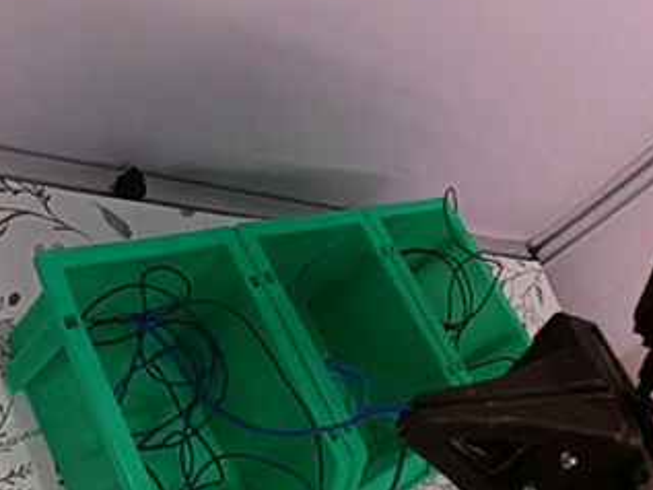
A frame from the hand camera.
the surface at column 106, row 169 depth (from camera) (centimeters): 46.8
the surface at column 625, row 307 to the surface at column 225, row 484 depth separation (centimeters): 41.7
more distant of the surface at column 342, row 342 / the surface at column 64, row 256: surface at column 342, row 342
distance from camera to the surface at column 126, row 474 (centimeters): 26.0
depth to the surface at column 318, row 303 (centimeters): 48.9
